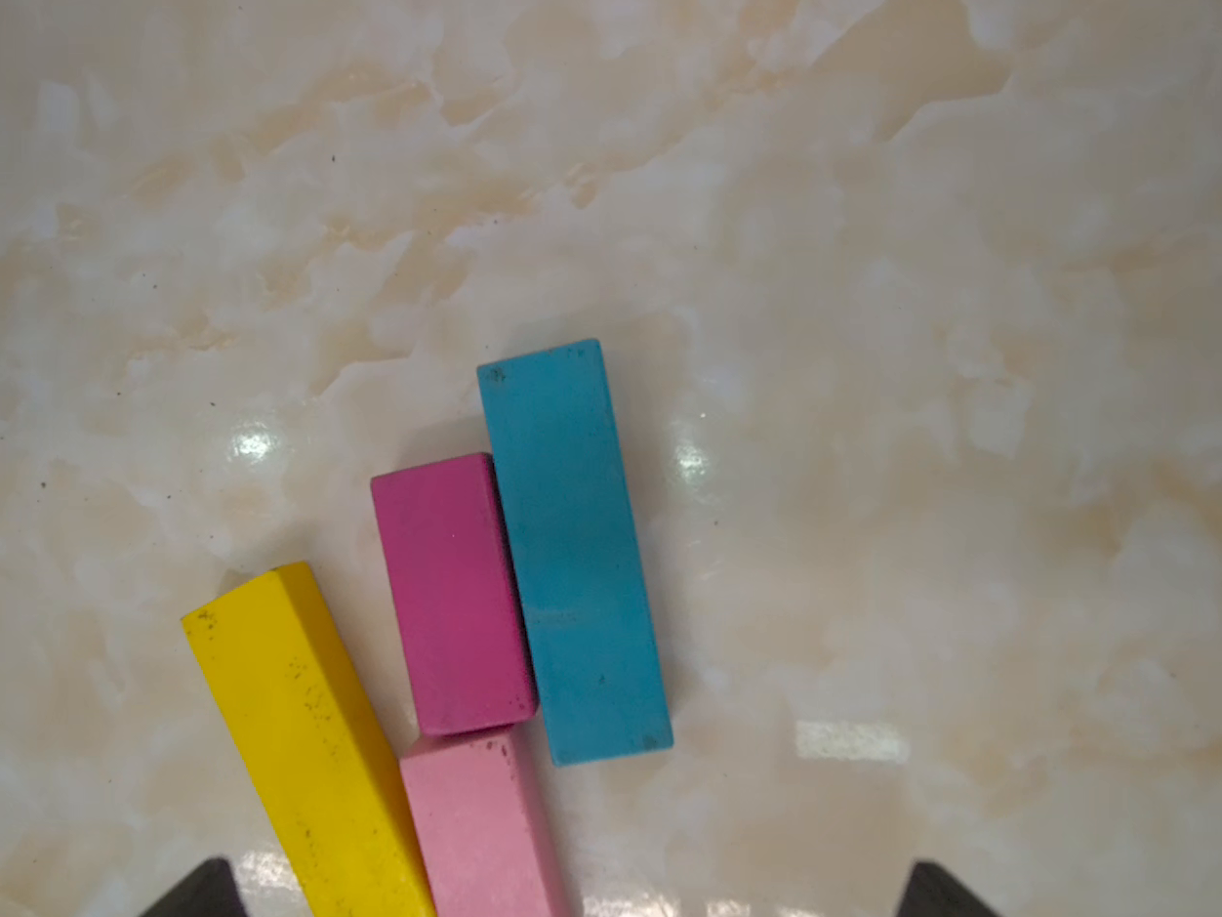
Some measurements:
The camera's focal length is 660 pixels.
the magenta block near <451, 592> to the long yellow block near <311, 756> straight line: 52 millimeters
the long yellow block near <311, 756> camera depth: 162 millimeters
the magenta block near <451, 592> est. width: 30 millimeters
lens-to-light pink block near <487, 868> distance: 158 millimeters
